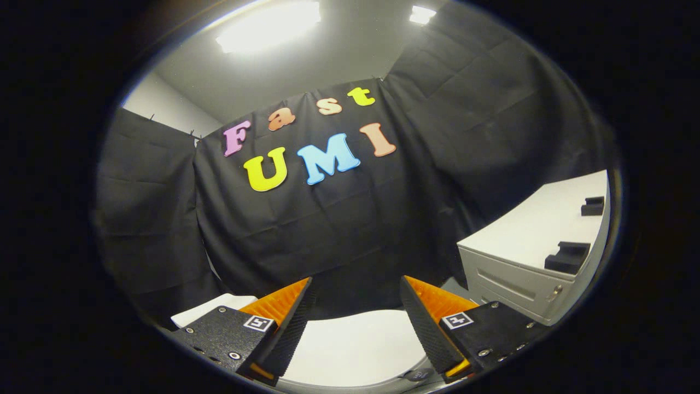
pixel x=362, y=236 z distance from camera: 108.8 centimeters
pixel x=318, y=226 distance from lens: 106.6 centimeters
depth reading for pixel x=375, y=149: 115.2 centimeters
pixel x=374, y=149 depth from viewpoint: 116.6 centimeters
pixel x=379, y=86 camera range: 122.6 centimeters
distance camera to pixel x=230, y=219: 98.4 centimeters
